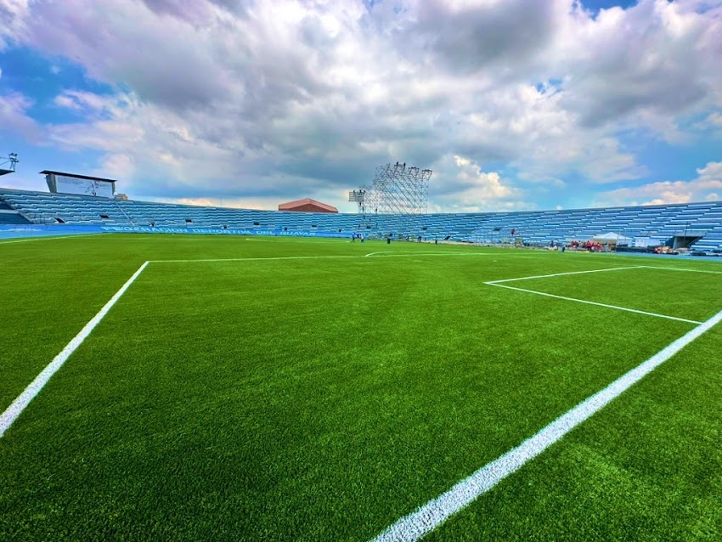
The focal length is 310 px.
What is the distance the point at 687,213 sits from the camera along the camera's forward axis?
156 ft

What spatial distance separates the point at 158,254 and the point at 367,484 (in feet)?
50.4

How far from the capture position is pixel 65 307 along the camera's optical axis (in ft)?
15.6

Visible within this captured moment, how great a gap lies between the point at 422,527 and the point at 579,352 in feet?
10.2

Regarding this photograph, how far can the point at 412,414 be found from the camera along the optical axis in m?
2.34

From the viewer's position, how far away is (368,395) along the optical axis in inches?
101

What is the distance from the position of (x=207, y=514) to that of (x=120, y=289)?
6274mm

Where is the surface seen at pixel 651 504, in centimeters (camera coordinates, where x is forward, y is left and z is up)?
(163, -151, -121)

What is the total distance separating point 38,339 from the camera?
3504 mm

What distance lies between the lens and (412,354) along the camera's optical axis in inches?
134

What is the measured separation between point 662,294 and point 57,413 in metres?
10.7

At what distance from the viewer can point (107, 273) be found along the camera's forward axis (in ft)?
26.4

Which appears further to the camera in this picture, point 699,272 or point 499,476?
point 699,272

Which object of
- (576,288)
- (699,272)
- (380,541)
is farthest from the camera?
(699,272)

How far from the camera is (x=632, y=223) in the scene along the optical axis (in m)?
50.9

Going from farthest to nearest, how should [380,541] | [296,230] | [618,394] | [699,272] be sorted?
[296,230], [699,272], [618,394], [380,541]

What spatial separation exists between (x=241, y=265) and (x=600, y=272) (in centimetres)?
1317

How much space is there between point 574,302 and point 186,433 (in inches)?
268

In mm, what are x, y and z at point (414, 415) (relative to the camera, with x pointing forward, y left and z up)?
(2314, -399, -1070)

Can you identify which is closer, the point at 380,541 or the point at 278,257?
the point at 380,541

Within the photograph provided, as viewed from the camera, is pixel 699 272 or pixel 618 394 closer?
pixel 618 394

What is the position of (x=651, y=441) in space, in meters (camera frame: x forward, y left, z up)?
(2.10, -1.95, -1.14)

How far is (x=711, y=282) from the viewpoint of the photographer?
1004 cm
